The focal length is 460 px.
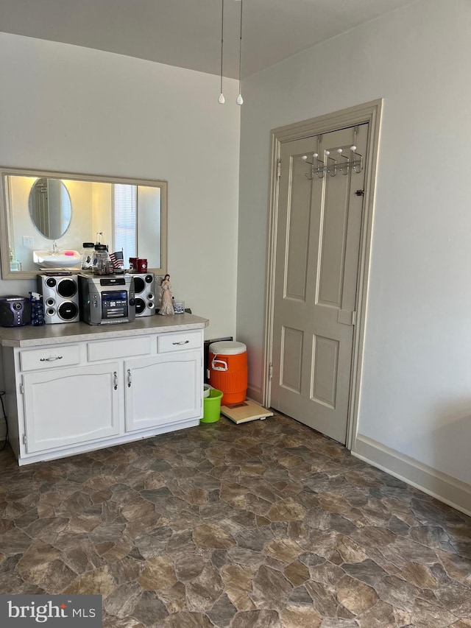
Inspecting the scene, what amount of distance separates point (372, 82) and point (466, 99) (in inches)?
25.7

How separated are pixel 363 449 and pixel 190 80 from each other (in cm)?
303

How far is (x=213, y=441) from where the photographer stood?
3279 millimetres

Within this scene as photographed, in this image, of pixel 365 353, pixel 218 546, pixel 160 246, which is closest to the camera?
pixel 218 546

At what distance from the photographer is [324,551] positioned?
85.6 inches

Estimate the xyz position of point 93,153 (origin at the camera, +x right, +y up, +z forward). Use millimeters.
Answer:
(-1012, 1146, 3318)

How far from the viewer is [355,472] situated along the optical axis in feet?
9.46

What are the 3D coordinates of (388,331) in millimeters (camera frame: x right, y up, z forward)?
(932, -107, 2822)

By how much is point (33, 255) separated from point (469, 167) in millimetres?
2707

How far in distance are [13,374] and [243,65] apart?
2.76m

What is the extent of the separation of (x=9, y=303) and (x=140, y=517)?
1524mm

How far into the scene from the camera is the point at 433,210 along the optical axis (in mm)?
2510

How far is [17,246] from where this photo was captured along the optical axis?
3.11m

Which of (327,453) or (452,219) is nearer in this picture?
(452,219)

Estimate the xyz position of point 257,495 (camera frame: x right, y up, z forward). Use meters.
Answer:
(0.13, -1.03, 2.62)

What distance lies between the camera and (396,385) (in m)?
2.81

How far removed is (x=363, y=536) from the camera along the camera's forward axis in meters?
2.29

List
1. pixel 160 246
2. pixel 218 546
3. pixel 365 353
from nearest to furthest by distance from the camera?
pixel 218 546 → pixel 365 353 → pixel 160 246

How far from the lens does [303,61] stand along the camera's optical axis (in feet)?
10.7

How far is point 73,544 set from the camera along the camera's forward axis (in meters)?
2.18

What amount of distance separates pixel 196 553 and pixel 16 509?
3.31 ft

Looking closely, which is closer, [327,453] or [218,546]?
[218,546]

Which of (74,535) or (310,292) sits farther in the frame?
(310,292)
